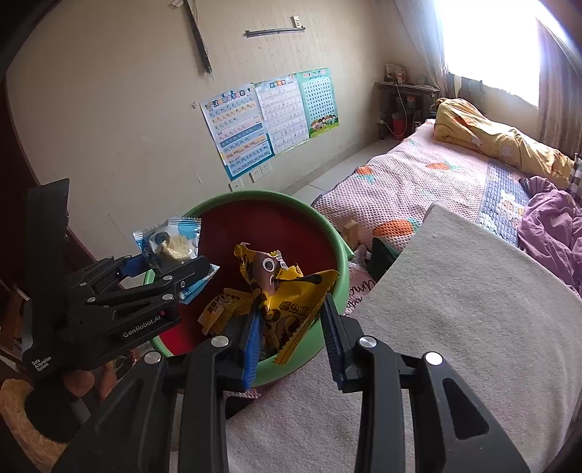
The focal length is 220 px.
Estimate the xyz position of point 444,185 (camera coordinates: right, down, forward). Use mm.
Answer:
(722, -284, 845)

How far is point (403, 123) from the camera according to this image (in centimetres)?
208.5

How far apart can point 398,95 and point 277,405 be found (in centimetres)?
288.7

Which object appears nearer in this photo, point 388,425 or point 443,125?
point 388,425

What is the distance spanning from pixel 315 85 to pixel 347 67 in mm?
503

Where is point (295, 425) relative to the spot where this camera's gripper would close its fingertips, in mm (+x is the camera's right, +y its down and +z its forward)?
(3, 129, 27)

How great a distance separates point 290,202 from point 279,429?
0.851ft

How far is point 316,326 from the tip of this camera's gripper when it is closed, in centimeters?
4.9

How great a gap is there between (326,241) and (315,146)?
5.816 ft

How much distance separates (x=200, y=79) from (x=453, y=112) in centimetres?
165.3

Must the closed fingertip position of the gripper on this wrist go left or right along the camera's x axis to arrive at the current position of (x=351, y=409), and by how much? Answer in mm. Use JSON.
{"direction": "right", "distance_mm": 53}

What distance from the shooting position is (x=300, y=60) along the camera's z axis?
49.98 inches

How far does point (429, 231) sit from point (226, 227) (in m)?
0.296

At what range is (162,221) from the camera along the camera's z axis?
123.1cm

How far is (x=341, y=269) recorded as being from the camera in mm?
207

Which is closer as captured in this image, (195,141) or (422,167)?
(422,167)

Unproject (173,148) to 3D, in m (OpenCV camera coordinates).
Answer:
(-0.678, -0.560, 1.074)

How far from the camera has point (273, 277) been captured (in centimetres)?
11.1

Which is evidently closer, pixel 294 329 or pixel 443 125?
pixel 294 329

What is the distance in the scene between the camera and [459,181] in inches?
33.33

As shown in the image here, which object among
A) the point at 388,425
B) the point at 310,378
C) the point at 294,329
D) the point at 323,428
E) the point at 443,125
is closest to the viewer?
the point at 388,425

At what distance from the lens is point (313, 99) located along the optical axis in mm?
1536

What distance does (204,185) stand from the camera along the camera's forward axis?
1.325m

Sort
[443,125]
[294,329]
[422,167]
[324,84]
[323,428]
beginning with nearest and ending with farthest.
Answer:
1. [294,329]
2. [323,428]
3. [422,167]
4. [443,125]
5. [324,84]

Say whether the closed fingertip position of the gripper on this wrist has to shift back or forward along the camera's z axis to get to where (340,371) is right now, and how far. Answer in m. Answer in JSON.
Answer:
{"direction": "back", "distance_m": 0.062}

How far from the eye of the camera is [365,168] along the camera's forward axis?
3.302 ft

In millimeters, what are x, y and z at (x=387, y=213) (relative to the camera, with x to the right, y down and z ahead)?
(359, -121, 778)
